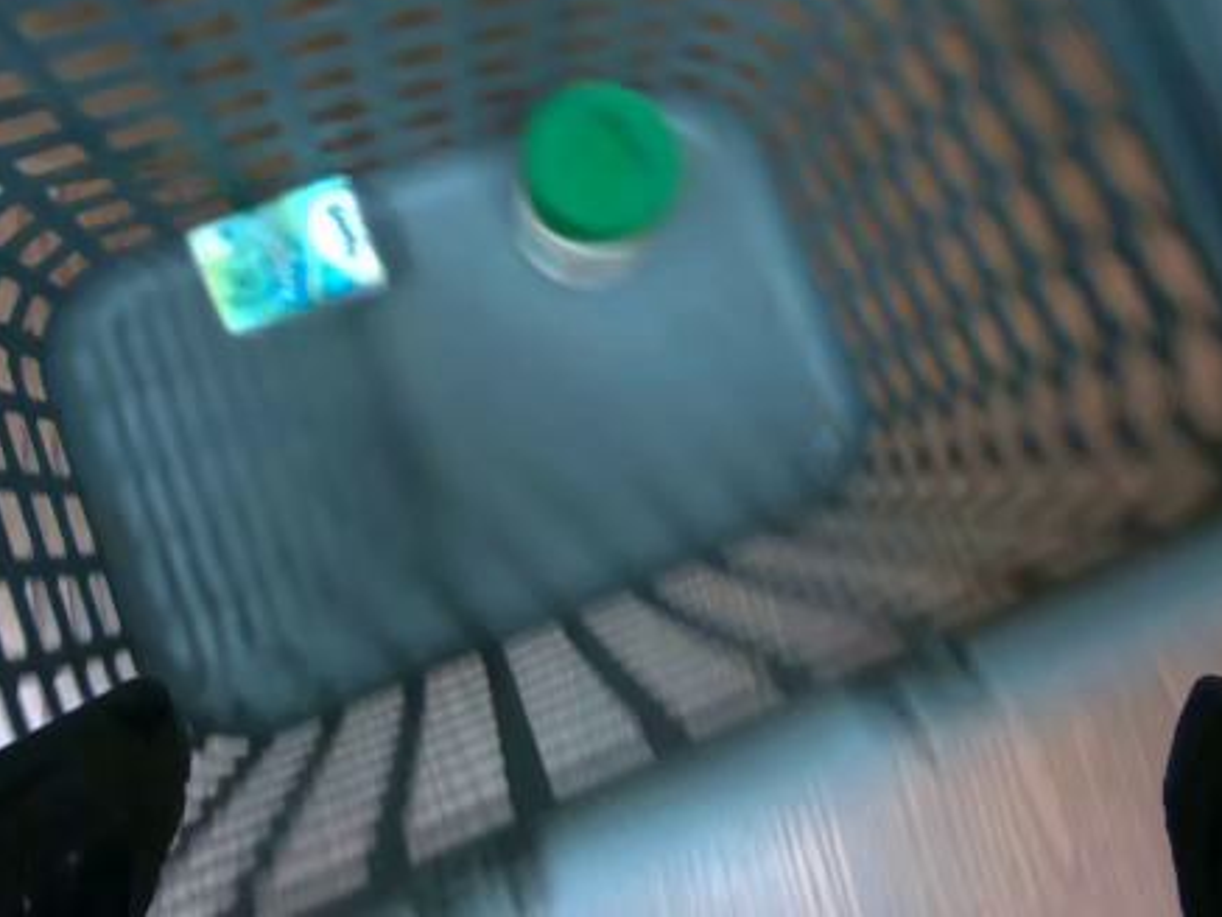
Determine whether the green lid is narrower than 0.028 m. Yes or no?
No.
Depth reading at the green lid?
About 0.381 m.
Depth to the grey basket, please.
About 0.297 m.
